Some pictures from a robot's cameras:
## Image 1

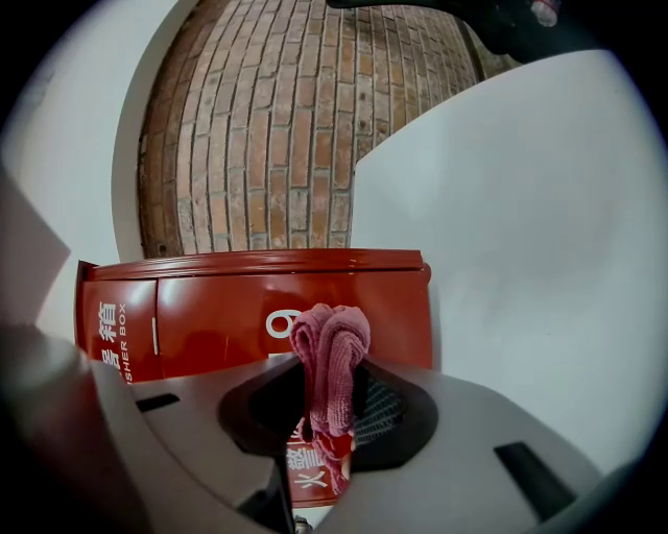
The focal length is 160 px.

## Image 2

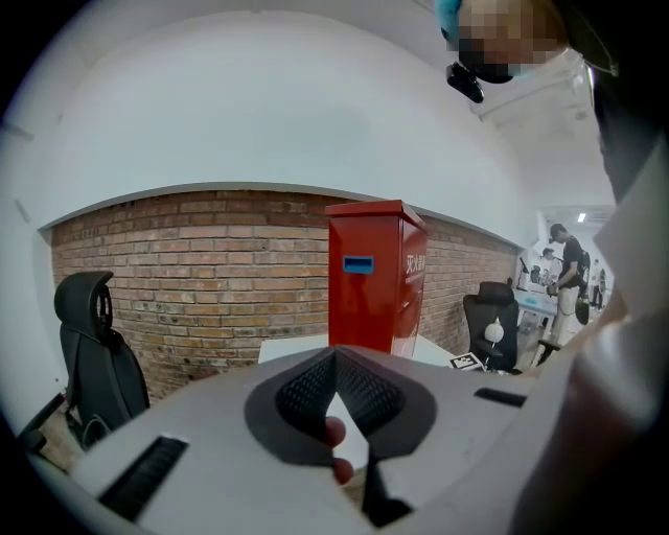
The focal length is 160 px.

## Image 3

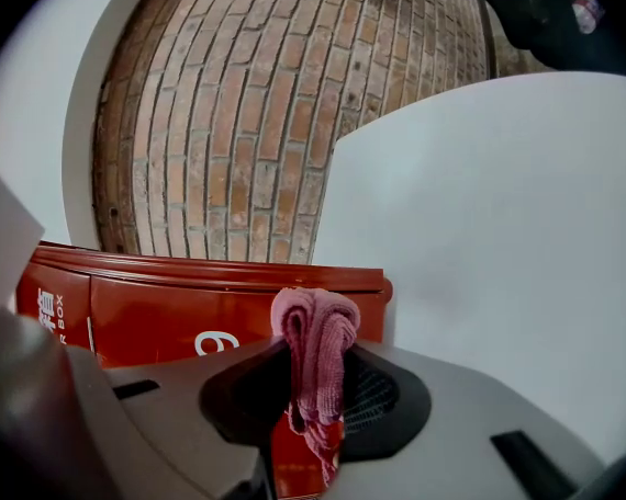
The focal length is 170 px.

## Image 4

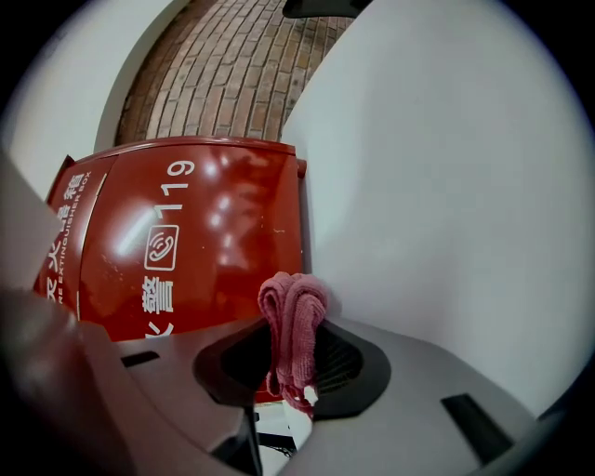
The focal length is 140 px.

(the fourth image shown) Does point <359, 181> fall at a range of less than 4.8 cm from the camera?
No

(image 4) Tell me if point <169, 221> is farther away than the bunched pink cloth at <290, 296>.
Yes

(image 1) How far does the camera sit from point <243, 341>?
From the look of it, point <243, 341> is 12.0 cm from the camera.

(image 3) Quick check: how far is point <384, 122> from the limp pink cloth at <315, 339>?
The limp pink cloth at <315, 339> lies at a distance from point <384, 122> of about 27.8 cm.

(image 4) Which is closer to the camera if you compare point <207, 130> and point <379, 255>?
Comparing how far point <207, 130> and point <379, 255> are from the camera, the nearer is point <379, 255>.

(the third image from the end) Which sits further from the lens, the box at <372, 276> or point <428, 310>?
Of the pair point <428, 310> and the box at <372, 276>, the one farther out is point <428, 310>.

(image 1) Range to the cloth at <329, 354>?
In camera coordinates, the cloth at <329, 354> has a depth of 8.2 cm.

